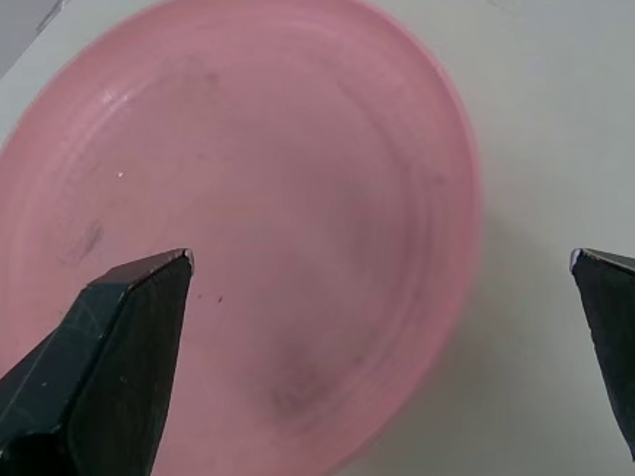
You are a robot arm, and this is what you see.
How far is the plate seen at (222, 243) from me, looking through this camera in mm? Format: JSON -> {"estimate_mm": 224}
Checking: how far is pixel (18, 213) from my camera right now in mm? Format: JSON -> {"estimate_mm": 253}
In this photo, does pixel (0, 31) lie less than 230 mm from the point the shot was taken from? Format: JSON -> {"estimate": false}
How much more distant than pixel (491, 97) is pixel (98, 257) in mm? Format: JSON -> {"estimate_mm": 36}
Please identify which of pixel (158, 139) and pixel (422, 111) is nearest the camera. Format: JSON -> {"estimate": "pixel (422, 111)"}
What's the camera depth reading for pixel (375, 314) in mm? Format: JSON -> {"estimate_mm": 193}
